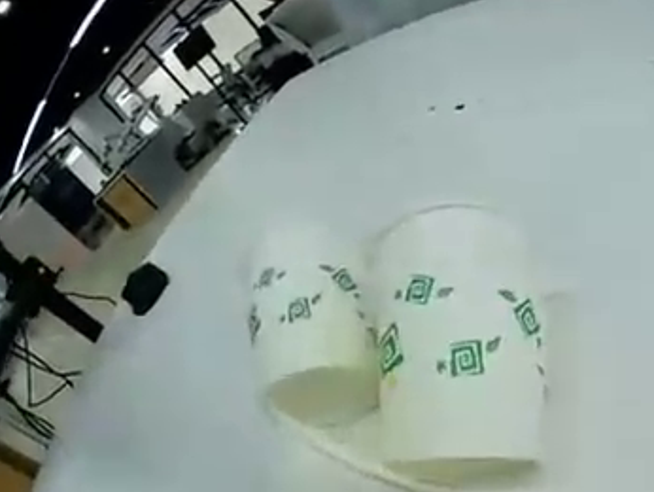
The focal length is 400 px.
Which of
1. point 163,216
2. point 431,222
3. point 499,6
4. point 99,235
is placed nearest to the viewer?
point 431,222

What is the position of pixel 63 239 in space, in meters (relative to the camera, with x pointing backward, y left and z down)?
(-4.942, 3.845, -0.265)

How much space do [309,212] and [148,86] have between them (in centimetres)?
549.5

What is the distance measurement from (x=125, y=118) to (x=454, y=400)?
584.3cm

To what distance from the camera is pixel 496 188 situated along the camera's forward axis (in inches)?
9.62

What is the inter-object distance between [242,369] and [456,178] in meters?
0.202

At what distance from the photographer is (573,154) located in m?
0.226

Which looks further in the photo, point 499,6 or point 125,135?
point 125,135

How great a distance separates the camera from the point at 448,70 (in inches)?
17.89

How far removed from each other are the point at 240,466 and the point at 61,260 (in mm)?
6047

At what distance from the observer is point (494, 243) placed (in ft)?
0.442

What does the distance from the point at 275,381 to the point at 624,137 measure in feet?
0.869

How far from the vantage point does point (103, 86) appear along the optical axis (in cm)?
471.1

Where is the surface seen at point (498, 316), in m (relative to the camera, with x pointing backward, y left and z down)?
(-0.115, -0.053, 0.021)

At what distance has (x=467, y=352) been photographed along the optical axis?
10.8 cm

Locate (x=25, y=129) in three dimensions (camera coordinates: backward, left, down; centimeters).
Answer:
(-436.3, 427.4, -189.8)

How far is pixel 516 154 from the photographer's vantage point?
0.259 meters

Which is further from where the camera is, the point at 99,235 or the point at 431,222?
the point at 99,235

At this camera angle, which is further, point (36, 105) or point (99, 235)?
point (99, 235)

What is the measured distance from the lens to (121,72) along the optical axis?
4.674 meters

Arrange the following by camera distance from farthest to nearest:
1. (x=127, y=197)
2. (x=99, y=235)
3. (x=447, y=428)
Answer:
(x=99, y=235)
(x=127, y=197)
(x=447, y=428)

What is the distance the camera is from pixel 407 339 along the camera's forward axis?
4.72 inches

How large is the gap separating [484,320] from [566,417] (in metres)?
0.061
